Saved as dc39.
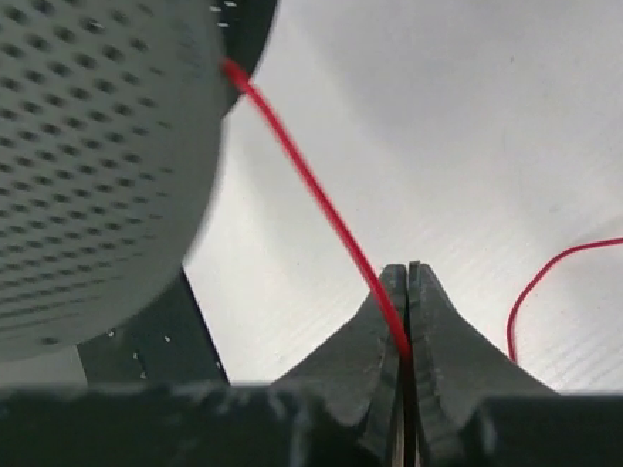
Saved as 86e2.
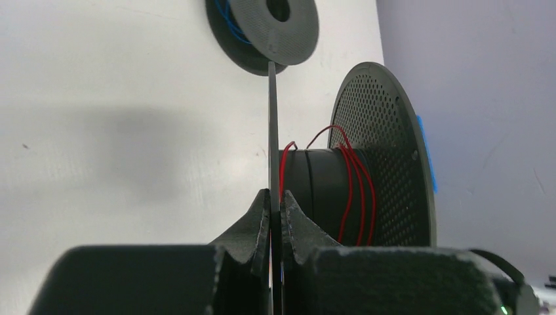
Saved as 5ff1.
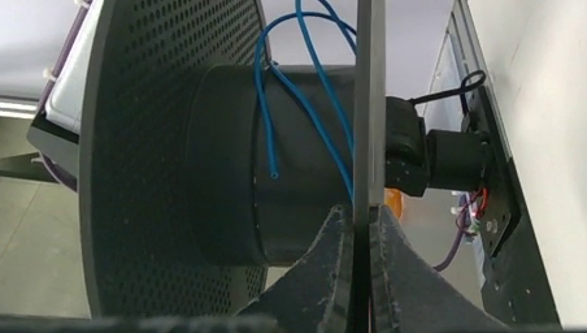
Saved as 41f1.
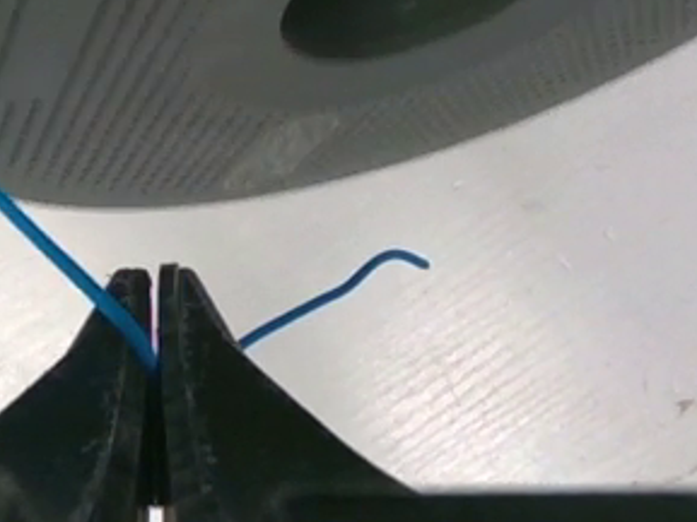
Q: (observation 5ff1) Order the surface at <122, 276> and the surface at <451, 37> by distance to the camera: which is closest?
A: The surface at <122, 276>.
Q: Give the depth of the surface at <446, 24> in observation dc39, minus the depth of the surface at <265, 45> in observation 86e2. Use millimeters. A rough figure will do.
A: -167 millimeters.
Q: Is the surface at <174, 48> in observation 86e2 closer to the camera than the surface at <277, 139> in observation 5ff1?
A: No.
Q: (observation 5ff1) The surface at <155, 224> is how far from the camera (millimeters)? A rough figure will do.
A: Roughly 180 millimeters.
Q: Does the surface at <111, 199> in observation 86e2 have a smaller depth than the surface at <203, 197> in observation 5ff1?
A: No.
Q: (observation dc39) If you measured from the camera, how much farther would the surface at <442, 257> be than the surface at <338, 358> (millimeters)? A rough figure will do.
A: Roughly 180 millimeters.
